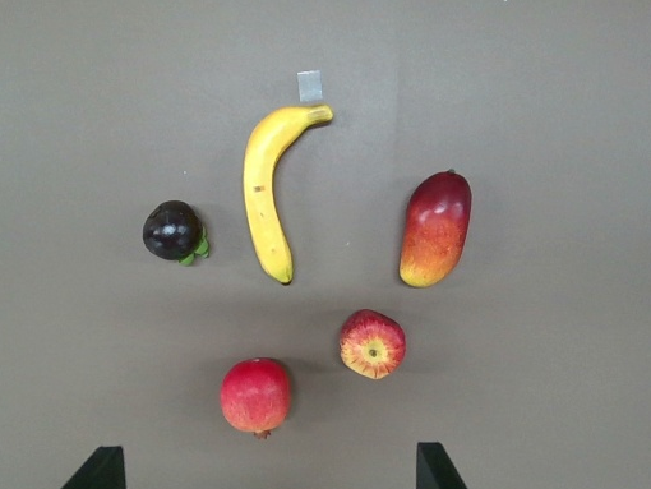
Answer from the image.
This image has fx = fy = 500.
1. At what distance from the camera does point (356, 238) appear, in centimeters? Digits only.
54.9
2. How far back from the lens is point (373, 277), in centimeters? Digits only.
55.5
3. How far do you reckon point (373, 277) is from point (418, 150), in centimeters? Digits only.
14.6
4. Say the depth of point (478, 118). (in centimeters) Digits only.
53.4
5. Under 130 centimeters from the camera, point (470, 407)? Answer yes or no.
Yes.
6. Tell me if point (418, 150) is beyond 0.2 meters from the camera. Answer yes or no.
Yes.
